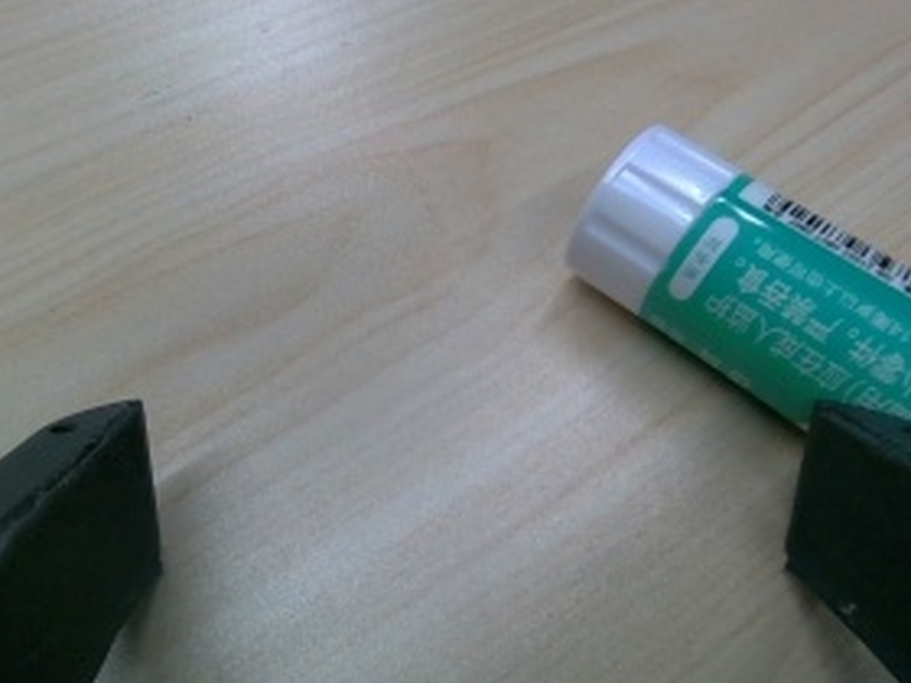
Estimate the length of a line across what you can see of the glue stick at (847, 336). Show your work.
Physical span ≈ 2.6 cm
Endpoints: (797, 425), (891, 261)
Span in pixels = sqrt((891 - 797)^2 + (425 - 261)^2) = 189 px
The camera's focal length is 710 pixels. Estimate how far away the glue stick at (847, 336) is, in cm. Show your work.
Depth = focal length * physical span / span in pixels = 710 * 2.6 / 189 = 9.8 cm
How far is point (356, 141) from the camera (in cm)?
13.9
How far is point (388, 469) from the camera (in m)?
0.11
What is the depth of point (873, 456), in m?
0.07
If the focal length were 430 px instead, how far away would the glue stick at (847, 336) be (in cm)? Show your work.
Depth = focal length * physical span / span in pixels = 430 * 2.6 / 189 = 5.9 cm
